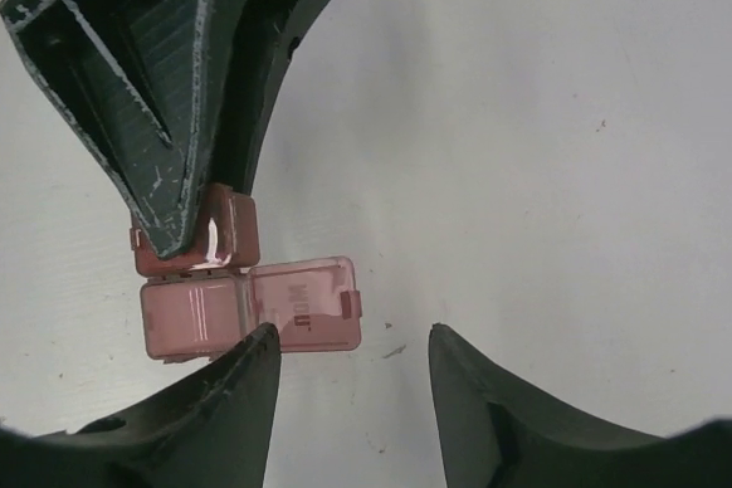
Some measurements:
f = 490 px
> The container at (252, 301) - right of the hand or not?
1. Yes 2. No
2
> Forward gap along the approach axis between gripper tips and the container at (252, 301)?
1.6cm
